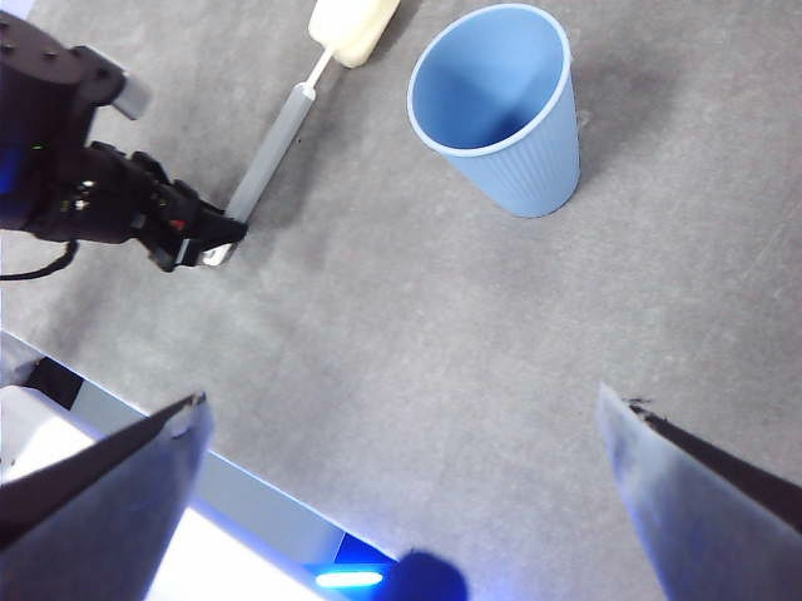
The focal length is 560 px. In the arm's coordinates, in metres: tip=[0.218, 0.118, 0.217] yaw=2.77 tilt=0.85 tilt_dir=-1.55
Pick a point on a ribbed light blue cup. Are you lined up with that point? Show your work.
Ribbed light blue cup: pixel (491, 93)
Going straight down, the gripper lands at: (558, 481)
Offset right in the picture ≈ -0.010 m
Offset up in the picture ≈ 0.221 m
Picture right, in the arm's axes = (cos(yaw), sin(yaw)) = (cos(2.77), sin(2.77)) = (-0.932, 0.363)
Picture up, in the arm's axes = (-sin(yaw), cos(yaw)) = (-0.363, -0.932)
Move = offset right · picture right + offset up · picture up = -0.010 · (-0.932, 0.363) + 0.221 · (-0.363, -0.932) = (-0.071, -0.210) m
Goal = tip + move = (0.218, 0.118) + (-0.071, -0.210) = (0.147, -0.092) m
Length of the move = √((-0.071)² + (-0.210)²) = 0.222 m
Lined up (within 0.02 m)? 0.222 ≥ 0.02, so no
